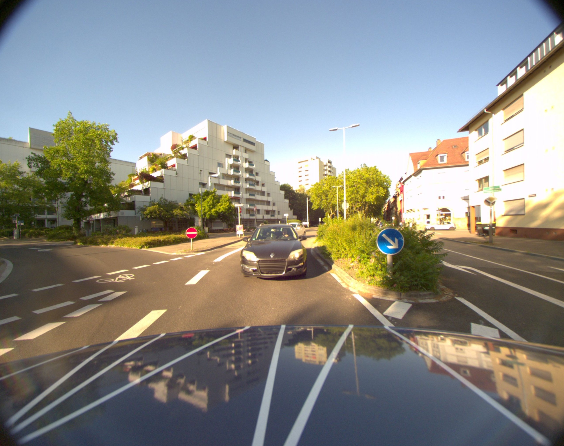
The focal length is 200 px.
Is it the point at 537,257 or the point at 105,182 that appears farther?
the point at 105,182

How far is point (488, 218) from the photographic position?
65.4 ft

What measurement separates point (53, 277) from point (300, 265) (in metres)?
8.36

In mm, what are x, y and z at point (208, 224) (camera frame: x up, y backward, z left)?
(-362, -46362, 16857)

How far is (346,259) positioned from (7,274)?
41.3 feet

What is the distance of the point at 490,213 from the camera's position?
19.6 meters

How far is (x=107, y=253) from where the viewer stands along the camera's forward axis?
481 inches

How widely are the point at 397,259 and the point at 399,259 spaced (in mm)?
37

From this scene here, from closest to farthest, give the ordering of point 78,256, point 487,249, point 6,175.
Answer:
point 78,256 → point 487,249 → point 6,175

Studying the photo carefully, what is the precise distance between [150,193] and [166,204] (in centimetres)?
458

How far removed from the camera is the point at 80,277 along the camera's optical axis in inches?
260

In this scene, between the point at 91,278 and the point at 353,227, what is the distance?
348 inches

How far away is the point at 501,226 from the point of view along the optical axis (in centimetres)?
1809

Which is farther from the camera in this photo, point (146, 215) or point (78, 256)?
point (146, 215)

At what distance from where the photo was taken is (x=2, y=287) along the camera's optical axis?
581 centimetres

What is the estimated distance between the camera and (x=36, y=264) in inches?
365

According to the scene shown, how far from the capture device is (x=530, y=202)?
15.2 meters

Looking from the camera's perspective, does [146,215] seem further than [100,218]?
No

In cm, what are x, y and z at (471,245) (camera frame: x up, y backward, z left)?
(-164, -1416, -1351)

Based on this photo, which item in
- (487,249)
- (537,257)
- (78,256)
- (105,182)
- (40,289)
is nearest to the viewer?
(40,289)

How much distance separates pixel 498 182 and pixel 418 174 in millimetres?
25224

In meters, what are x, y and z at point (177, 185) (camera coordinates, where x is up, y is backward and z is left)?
(7.56, -40.97, 21.35)

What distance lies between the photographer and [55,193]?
2586cm
